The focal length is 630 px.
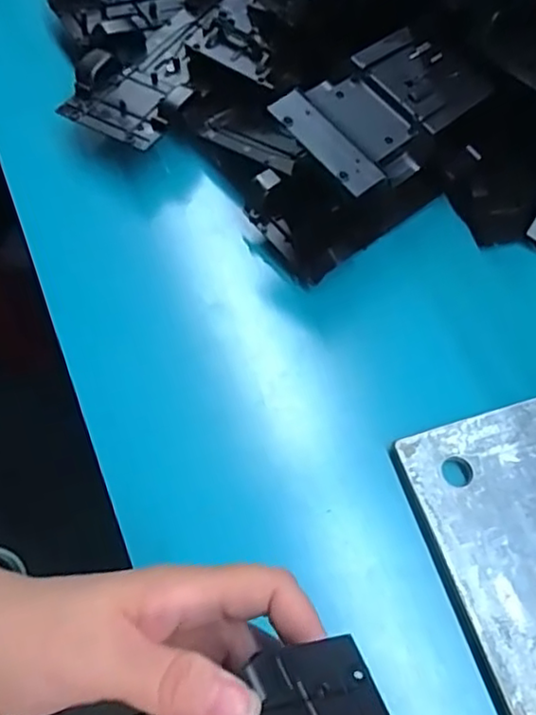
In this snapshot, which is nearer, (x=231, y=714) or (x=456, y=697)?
(x=231, y=714)

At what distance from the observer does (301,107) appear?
0.36m

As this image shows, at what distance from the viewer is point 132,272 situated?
417 mm

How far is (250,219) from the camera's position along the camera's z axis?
0.42 meters

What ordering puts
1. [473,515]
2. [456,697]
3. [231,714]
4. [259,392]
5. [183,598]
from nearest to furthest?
[231,714] → [183,598] → [456,697] → [473,515] → [259,392]

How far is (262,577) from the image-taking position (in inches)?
8.18

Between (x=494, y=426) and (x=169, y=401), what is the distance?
0.19 meters

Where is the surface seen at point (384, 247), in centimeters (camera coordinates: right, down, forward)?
(8.0, -7.3, 43.0)

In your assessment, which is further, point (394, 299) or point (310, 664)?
point (394, 299)

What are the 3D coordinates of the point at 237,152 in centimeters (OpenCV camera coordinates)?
(-1.9, -13.5, 43.5)

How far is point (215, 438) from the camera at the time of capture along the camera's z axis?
364 millimetres

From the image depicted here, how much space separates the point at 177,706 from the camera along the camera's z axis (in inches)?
6.98

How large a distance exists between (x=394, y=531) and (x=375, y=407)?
75mm

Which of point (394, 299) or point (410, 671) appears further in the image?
point (394, 299)

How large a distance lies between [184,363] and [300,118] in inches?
6.08

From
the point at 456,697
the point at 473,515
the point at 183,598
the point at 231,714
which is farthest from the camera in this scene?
the point at 473,515

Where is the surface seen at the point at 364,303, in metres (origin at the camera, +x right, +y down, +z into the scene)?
(0.063, -0.033, 0.410)

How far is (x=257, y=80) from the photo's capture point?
0.45m

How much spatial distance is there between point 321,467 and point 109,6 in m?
0.38

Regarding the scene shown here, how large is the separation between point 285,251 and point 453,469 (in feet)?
0.57

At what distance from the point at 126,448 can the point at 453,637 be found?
0.670 feet

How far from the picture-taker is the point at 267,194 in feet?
1.35

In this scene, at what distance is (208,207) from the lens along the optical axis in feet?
1.44
